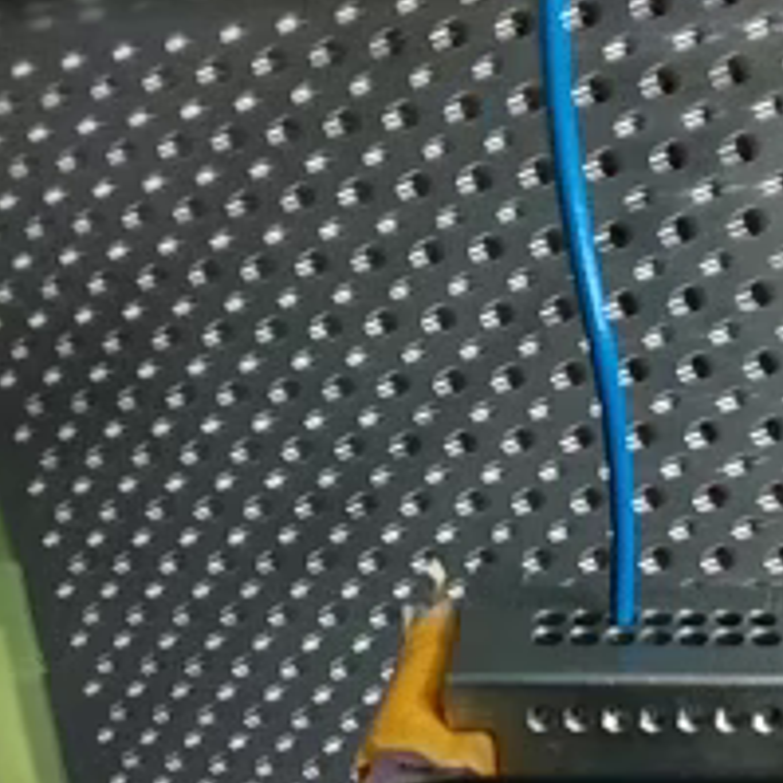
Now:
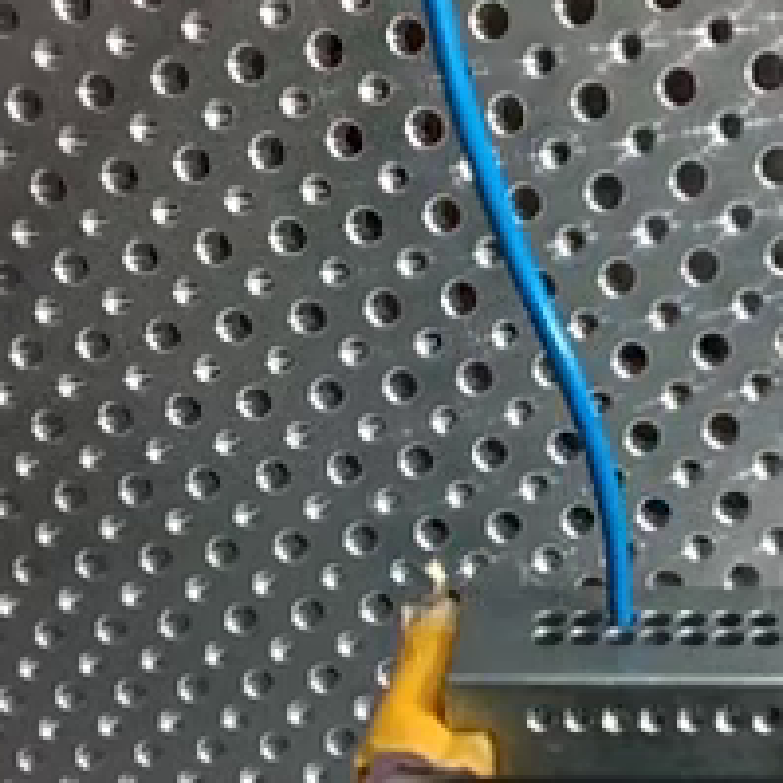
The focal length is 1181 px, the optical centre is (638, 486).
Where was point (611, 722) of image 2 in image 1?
moved
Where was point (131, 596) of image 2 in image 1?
hidden
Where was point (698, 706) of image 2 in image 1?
moved
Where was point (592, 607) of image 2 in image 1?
on the gripper
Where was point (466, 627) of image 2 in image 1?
on the gripper
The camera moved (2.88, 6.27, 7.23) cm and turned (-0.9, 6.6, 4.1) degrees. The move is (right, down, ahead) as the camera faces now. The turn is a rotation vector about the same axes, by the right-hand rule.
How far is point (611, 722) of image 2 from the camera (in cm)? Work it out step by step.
Match in image 1: it moved, so can't triangulate
Estimated depth ≈ 12.5 cm
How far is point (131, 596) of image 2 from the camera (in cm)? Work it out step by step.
Match in image 1: hidden, so can't triangulate
Estimated depth ≈ 33.6 cm
